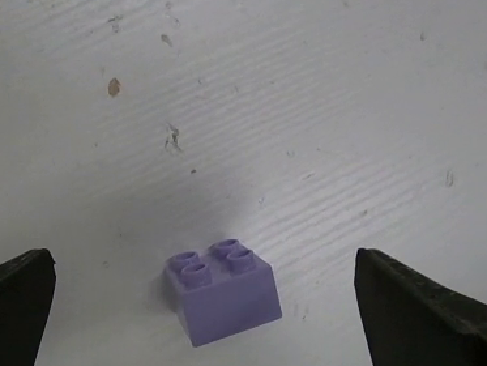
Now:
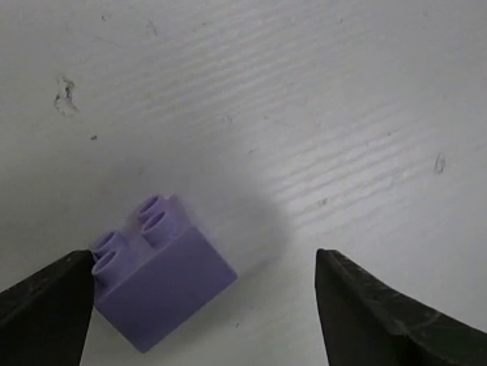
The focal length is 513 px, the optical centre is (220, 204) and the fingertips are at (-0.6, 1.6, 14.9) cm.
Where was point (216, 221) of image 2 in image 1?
[284, 232]
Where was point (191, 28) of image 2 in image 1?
[262, 85]
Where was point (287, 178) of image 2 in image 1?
[337, 195]
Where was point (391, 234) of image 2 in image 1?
[416, 237]
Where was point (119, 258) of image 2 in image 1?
[202, 270]
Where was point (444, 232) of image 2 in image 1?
[458, 233]
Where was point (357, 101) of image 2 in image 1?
[384, 134]
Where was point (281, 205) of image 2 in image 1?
[332, 217]
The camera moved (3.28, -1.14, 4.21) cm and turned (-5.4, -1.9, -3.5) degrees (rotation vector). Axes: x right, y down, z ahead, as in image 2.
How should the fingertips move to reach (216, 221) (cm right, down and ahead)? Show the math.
In image 1: (284, 232)
Lens distortion: small
With the camera's turn undone = (284, 232) rotated by (5.4, 1.9, 3.5) degrees = (301, 188)
Shift in x = 301 - 216 = 85 px
Pixels from centre = 301 - 220 = 81 px
Depth = (focal length * move right - pixels from centre * move ahead) / shift = (513 * 3.28 - 81 * 4.21) / 85 = (1682.64 - 341.01) / 85 = 1341.63 / 85 = 15.8 cm
Right of the camera = (x - centre x) * depth / focal length = (216 - 220) * 15.8 / 513 = -0.1 cm
Down from the camera = (y - centre y) * depth / focal length = (221 - 204) * 15.8 / 513 = 0.5 cm
Offset = (right, down, depth) - fingertips = (-0.1, 0.5, 15.8) - (-0.6, 1.6, 14.9) = (0.5, -1.1, 0.9) cm
Would the fingertips close on that exact spot? maybe
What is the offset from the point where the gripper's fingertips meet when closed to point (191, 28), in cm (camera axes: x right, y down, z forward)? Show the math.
In image 1: (262, 85)
Lens distortion: small
With the camera's turn undone = (262, 85) rotated by (5.4, 1.9, 3.5) degrees = (289, 36)
Shift in x = 289 - 191 = 98 px
Pixels from centre = 289 - 220 = 69 px
Depth = (focal length * move right - pixels from centre * move ahead) / shift = (513 * 3.28 - 69 * 4.21) / 98 = (1682.64 - 290.49) / 98 = 1392.15 / 98 = 14.2 cm
Right of the camera = (x - centre x) * depth / focal length = (191 - 220) * 14.2 / 513 = -0.8 cm
Down from the camera = (y - centre y) * depth / focal length = (28 - 204) * 14.2 / 513 = -4.9 cm
Offset = (right, down, depth) - fingertips = (-0.8, -4.9, 14.2) - (-0.6, 1.6, 14.9) = (-0.2, -6.5, -0.7) cm
Would the fingertips close on that exact spot? no
